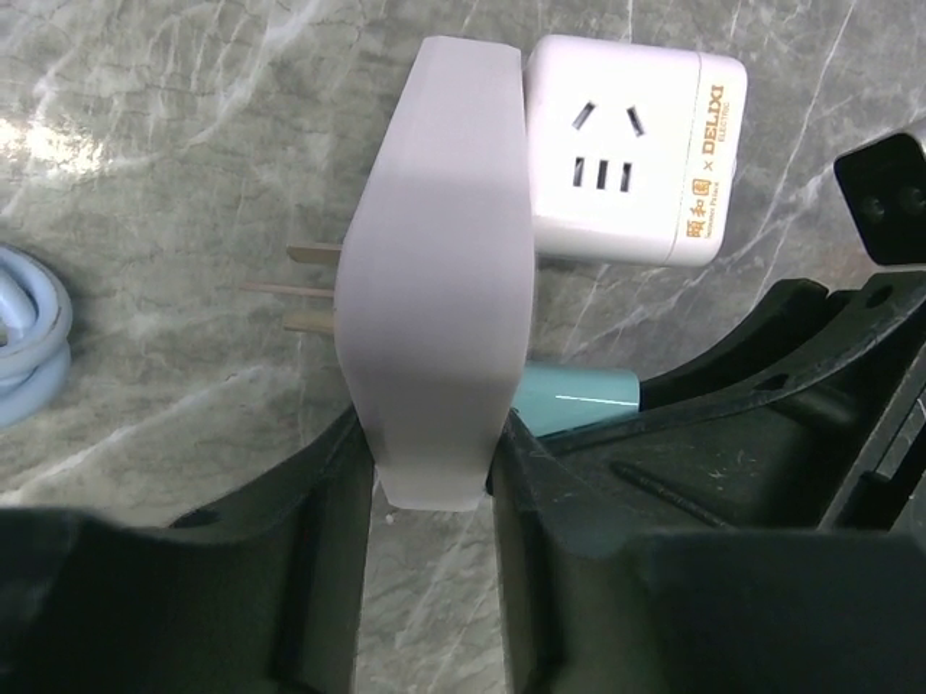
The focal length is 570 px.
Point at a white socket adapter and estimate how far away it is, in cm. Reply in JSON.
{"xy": [631, 123], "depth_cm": 14.7}
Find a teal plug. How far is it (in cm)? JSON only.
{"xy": [557, 398], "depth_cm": 16.5}
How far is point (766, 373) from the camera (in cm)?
14.9
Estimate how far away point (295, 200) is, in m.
0.18
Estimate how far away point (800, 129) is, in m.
0.29
